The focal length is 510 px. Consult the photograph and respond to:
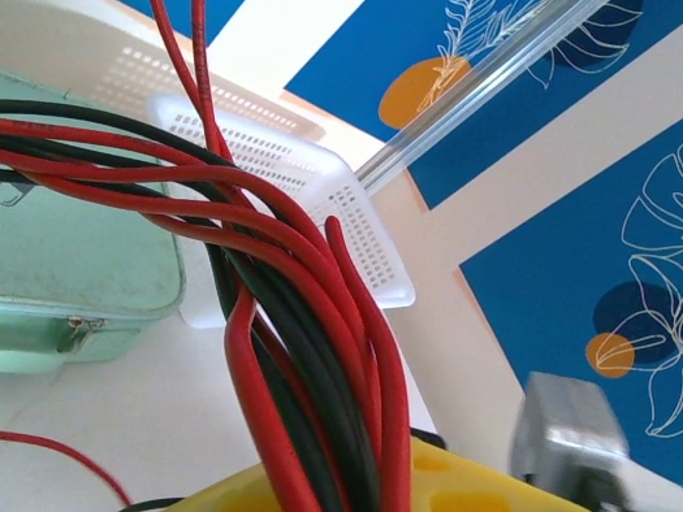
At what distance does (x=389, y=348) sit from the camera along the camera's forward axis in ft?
0.253

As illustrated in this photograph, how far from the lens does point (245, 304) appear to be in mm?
83

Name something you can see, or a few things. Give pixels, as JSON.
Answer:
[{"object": "cables", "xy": [336, 407]}]

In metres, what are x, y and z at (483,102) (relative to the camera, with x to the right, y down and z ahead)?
(0.234, -0.254, 0.842)

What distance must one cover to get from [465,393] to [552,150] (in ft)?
1.303

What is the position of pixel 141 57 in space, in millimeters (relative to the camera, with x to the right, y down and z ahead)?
(-229, -227, 599)

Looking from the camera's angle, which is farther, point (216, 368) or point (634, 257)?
point (634, 257)

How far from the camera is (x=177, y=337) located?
51.0 centimetres

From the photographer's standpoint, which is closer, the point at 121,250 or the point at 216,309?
the point at 121,250

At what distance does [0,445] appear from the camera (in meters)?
0.352

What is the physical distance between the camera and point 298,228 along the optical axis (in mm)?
93

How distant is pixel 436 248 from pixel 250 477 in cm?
80.8

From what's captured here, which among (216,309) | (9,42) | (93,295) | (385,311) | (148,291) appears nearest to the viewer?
(93,295)

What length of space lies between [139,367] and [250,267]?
42.2cm

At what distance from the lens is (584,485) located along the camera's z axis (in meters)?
0.139

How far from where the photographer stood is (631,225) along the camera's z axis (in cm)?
68.2

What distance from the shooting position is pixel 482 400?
775mm
